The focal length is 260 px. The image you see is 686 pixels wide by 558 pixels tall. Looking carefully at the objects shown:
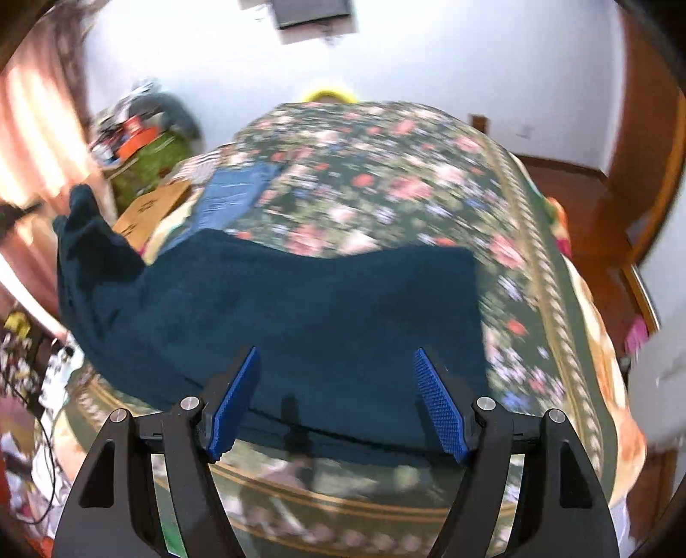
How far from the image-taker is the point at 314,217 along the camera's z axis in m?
0.366

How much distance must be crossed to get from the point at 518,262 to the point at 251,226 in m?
0.354

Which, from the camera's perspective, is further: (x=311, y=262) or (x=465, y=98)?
(x=465, y=98)

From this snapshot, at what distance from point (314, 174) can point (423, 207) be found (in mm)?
190

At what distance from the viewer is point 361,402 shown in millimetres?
160

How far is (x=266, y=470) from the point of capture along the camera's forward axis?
13.1 cm

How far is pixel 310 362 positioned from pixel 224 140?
5.836 ft

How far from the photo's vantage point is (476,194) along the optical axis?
34.2 centimetres

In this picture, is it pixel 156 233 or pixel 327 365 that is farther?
pixel 156 233

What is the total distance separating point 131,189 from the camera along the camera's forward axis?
4.024 ft

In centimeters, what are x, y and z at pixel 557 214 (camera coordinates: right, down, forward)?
(34.5, -11.2, 29.5)

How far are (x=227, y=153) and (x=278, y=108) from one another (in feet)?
0.752

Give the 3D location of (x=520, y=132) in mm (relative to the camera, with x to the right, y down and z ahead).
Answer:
(1174, -973, 1166)

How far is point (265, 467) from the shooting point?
132 mm

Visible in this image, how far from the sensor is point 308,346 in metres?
0.195

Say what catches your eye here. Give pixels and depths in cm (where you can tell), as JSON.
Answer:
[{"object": "pants", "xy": [301, 309], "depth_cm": 21.8}, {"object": "pink curtain", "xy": [34, 129]}, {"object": "floral bed", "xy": [386, 171], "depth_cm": 37.8}]

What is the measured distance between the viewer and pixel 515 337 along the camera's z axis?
210 mm

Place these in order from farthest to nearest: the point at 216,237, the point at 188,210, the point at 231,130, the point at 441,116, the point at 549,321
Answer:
the point at 231,130
the point at 188,210
the point at 441,116
the point at 216,237
the point at 549,321
